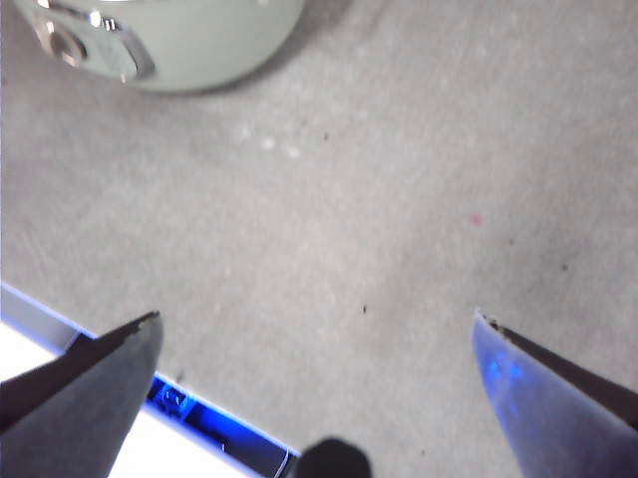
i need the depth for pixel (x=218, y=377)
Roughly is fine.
0.38 m
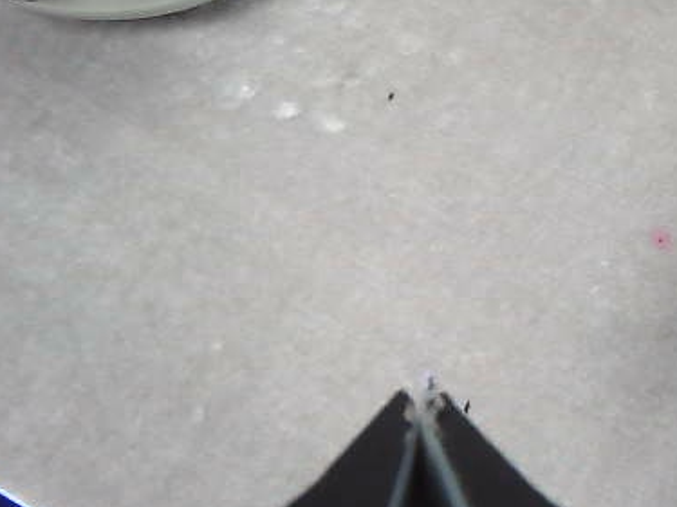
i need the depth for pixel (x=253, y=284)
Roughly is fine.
0.41 m
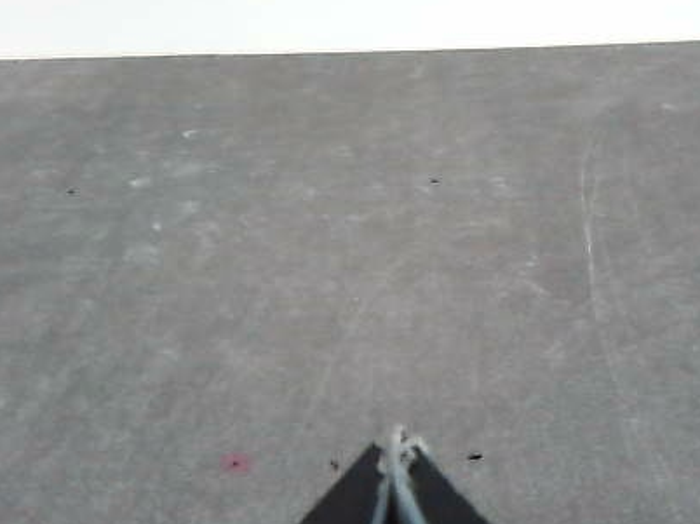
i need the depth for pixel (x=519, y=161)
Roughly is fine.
0.52 m
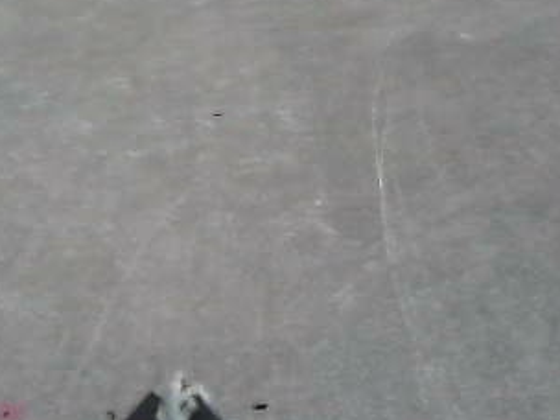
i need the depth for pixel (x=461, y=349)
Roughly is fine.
0.33 m
